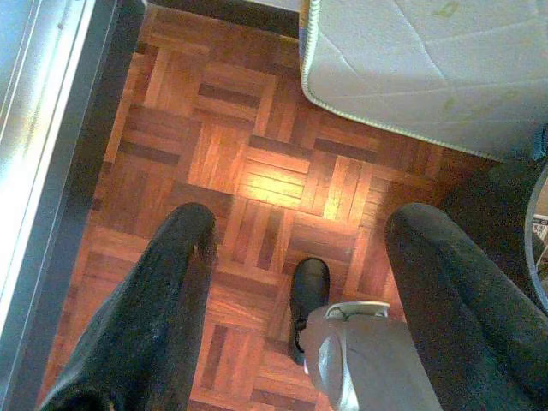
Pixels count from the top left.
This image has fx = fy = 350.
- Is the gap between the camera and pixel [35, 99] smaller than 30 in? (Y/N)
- Y
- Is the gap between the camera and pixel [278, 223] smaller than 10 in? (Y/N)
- N
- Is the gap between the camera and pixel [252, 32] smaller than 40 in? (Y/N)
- Y
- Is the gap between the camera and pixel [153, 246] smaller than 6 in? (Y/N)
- Y
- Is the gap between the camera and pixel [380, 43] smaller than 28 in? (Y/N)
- Y
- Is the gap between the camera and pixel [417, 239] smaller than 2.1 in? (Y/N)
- N
